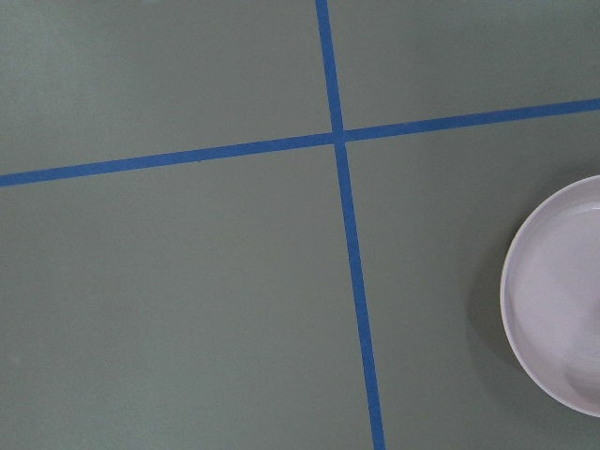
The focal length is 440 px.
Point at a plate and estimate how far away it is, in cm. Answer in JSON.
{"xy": [553, 301], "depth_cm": 37.5}
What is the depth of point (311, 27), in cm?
38.5
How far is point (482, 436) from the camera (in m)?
0.381
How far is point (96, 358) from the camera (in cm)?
38.6
